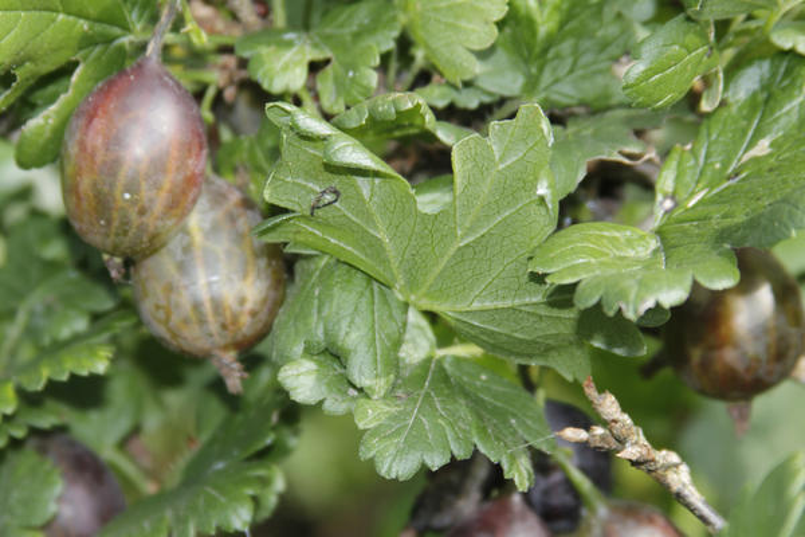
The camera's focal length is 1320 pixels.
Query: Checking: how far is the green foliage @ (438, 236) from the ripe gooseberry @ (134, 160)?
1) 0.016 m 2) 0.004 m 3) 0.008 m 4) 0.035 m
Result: 4)
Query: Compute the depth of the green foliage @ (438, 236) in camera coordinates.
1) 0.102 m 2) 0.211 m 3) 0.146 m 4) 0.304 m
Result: 3)
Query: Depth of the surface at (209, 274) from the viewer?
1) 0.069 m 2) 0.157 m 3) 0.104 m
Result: 2)
